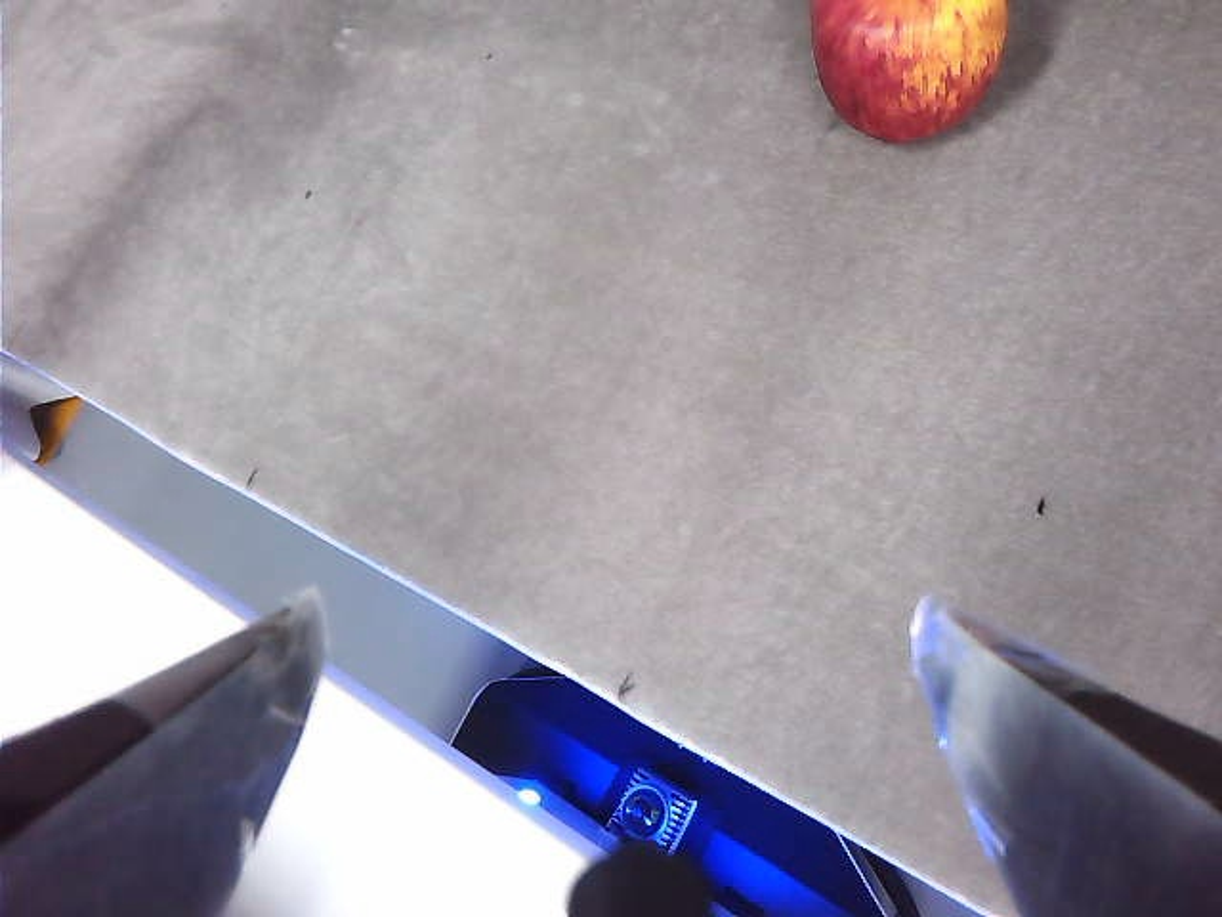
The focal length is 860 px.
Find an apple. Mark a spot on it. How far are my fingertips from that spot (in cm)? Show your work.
Where the fingertips would meet: at (625, 622), depth ≈ 13.4 cm
Apple: at (911, 63), depth ≈ 30.8 cm
Ahead = object depth - fingertip depth = 30.8 - 13.4 = 17.4 cm
Right of the fingertips ≈ 10.2 cm
Down from the fingertips ≈ -16.5 cm
Distance = √(ahead² + right² + down²) = √(17.4² + 10.2² + (-16.5)²) = 26.1 cm
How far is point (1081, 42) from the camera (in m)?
0.344
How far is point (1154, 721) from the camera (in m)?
0.096
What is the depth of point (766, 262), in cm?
36.3
